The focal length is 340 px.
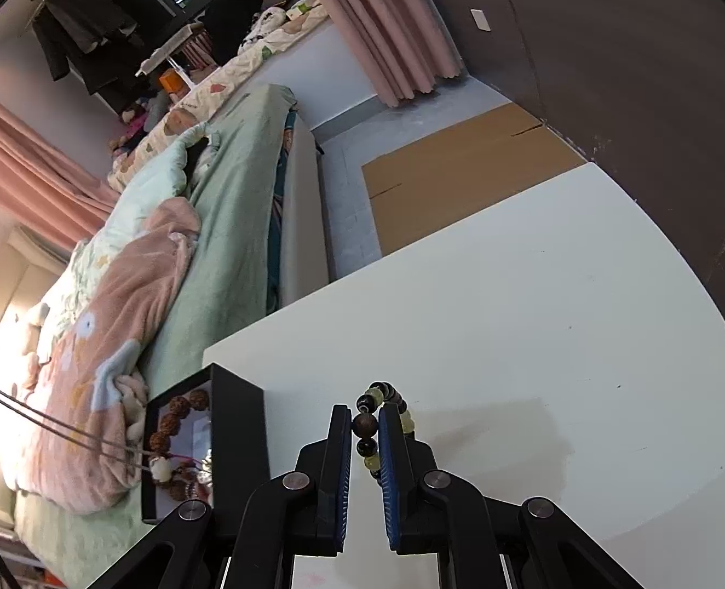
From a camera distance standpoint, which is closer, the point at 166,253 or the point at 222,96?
the point at 166,253

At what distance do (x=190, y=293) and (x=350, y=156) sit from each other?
113.1cm

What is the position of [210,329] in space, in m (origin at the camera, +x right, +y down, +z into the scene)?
(-0.196, 0.042, 0.403)

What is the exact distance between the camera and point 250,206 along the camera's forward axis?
25.17 inches

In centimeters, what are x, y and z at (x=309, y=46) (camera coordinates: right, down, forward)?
(-23.9, -115.2, 123.4)

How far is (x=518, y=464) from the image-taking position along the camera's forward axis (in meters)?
0.154

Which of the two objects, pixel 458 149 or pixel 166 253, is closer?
pixel 166 253

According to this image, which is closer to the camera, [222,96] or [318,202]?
[318,202]

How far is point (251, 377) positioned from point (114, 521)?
0.329 m

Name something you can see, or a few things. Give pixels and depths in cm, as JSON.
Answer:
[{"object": "white table", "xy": [547, 348], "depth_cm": 18.1}, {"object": "black jewelry box", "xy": [236, 423], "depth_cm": 22.4}]

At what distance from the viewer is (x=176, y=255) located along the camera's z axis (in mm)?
536

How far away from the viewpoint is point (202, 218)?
0.621m

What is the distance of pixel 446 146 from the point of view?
43.59 inches

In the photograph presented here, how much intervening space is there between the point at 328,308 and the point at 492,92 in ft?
4.558

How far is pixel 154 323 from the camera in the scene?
1.487 feet

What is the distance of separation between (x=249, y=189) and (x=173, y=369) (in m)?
0.432

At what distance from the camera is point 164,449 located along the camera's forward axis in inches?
8.60

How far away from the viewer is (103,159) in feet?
5.153
